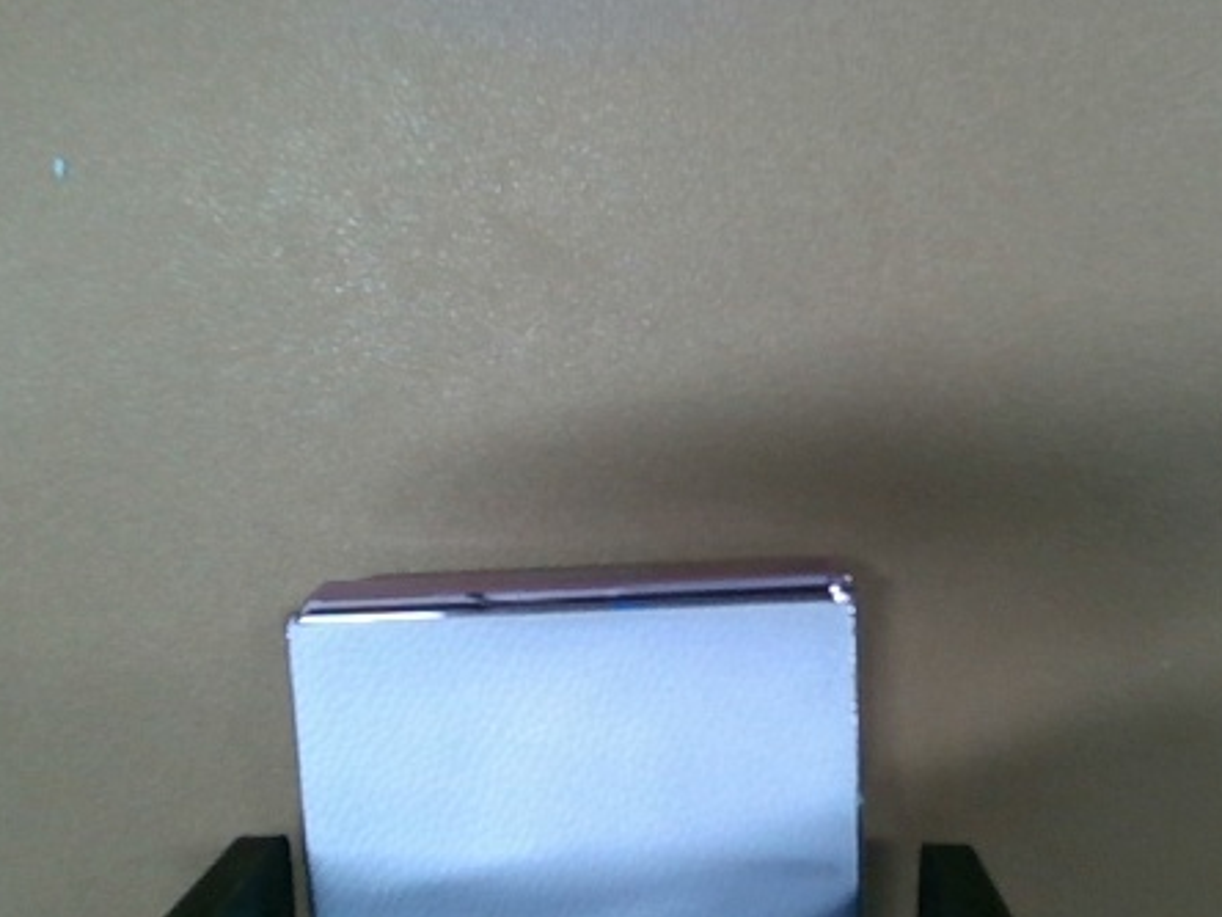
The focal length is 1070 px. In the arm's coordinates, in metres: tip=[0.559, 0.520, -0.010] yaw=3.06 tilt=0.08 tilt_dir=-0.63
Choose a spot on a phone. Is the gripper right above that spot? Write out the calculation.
Phone: at (579, 780)
Going straight down, the gripper lands at: (616, 871)
Offset right in the image ≈ -0.002 m
Offset up in the image ≈ 0.023 m
Image right, in the arm's axes = (cos(yaw), sin(yaw)) = (cos(3.06), sin(3.06)) = (-0.997, 0.082)
Image up, in the arm's axes = (-sin(yaw), cos(yaw)) = (-0.082, -0.997)
Move = offset right · image right + offset up · image up = -0.002 · (-0.997, 0.082) + 0.023 · (-0.082, -0.997) = (0.000, -0.023) m
Goal = tip + move = (0.559, 0.520) + (0.000, -0.023) = (0.559, 0.497) m
Length of the move = √(0.000² + (-0.023)²) = 0.023 m
Lined up (within 0.02 m)? 0.023 ≥ 0.02, so no
